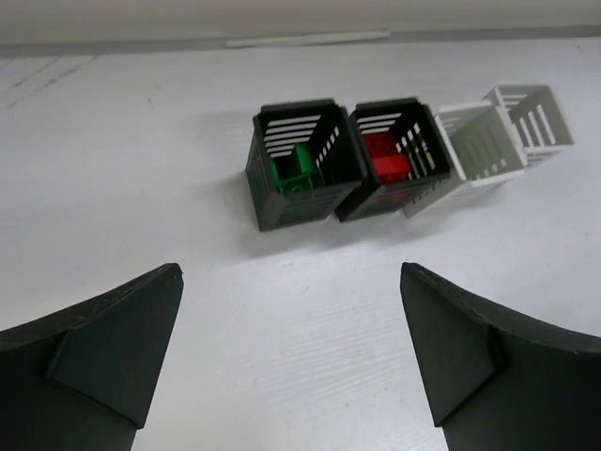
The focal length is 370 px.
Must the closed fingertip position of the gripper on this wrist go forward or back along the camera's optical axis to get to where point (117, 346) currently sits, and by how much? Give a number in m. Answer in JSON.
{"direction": "back", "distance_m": 0.049}

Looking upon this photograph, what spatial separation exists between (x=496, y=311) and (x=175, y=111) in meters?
0.394

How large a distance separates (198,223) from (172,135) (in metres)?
0.102

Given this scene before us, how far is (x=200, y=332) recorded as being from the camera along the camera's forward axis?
342 millimetres

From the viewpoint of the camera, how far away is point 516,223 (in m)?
0.471

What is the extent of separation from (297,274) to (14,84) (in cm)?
34.6

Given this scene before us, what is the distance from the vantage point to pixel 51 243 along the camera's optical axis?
33.3cm

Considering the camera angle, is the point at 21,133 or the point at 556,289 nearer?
the point at 21,133

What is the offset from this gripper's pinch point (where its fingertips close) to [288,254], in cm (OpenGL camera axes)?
(-0.9, -0.8, -23.5)

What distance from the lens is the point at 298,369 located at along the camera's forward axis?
353mm

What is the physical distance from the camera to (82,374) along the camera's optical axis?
84 millimetres

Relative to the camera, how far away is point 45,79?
1.238ft

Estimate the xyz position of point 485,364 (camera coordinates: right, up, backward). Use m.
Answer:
(0.041, -0.030, -0.081)

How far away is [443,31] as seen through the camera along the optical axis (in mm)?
562

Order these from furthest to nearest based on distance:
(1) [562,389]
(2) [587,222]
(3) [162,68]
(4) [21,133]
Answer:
(2) [587,222], (3) [162,68], (4) [21,133], (1) [562,389]

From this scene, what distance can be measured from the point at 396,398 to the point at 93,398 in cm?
33.9

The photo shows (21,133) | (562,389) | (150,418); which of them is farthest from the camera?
(21,133)

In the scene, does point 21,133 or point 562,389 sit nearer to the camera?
point 562,389

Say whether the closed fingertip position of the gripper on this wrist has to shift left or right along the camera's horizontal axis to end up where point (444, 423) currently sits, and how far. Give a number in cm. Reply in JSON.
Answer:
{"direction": "right", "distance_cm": 4.7}

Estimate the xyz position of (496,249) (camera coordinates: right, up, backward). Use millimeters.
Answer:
(238, -23, -450)

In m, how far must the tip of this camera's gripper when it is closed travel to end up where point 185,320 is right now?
0.229

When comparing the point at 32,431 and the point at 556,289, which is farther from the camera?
the point at 556,289

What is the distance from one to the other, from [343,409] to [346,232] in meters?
0.179

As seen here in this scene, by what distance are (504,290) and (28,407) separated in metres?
0.471

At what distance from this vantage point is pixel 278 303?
0.367 m

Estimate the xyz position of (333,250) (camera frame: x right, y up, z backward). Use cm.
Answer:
(3.3, -2.1, -39.8)

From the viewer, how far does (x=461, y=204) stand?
45.4 cm
